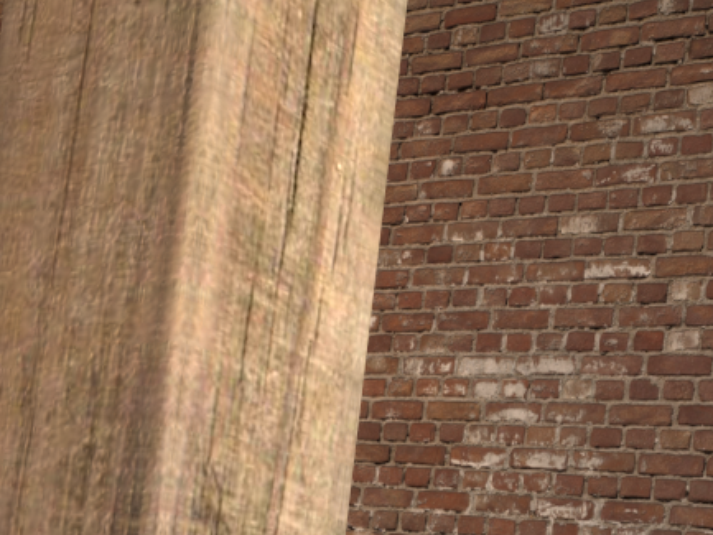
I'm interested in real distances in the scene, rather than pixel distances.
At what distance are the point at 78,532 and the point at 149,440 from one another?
11 cm

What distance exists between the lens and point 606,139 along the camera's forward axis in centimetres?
415

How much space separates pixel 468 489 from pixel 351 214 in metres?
2.75

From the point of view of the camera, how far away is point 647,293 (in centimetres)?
395

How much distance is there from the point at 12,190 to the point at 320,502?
1.38ft

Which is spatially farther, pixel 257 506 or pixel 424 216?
pixel 424 216

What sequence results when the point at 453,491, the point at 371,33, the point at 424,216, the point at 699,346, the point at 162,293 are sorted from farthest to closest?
the point at 424,216 > the point at 453,491 > the point at 699,346 > the point at 371,33 > the point at 162,293

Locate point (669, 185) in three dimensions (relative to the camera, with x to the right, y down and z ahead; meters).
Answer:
(0.84, -0.22, 4.00)

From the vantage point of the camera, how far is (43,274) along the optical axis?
1382mm

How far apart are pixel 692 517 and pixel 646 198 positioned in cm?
89

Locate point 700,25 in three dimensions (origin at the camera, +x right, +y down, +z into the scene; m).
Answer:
(0.92, -0.64, 4.07)

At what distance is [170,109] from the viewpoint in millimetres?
1332

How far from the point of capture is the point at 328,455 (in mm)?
1433

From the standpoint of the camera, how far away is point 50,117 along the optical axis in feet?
4.68

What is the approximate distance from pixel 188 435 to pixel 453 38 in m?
3.42

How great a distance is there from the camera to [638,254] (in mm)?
3994

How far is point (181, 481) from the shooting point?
4.15 ft

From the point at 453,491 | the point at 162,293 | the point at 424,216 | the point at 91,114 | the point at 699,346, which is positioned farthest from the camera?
the point at 424,216

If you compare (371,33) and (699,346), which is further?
(699,346)

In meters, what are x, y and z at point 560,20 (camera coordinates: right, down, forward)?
(0.58, -0.69, 4.34)

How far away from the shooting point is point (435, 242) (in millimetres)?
4411

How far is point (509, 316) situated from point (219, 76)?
9.59ft
